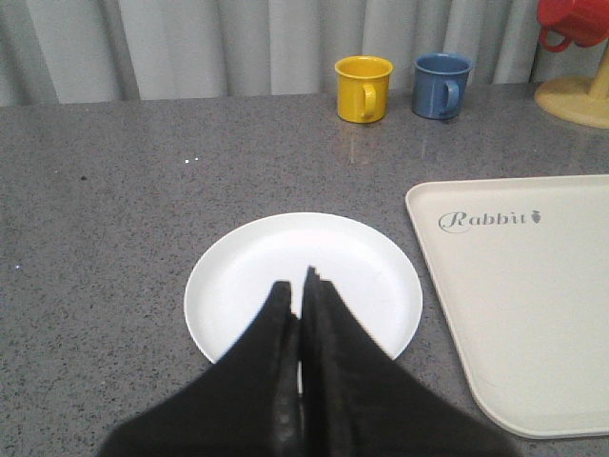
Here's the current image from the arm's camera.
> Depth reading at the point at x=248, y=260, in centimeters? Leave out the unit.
41.9
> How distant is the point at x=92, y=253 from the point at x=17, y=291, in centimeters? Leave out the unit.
6.6
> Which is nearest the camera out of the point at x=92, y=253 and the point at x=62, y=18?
point at x=92, y=253
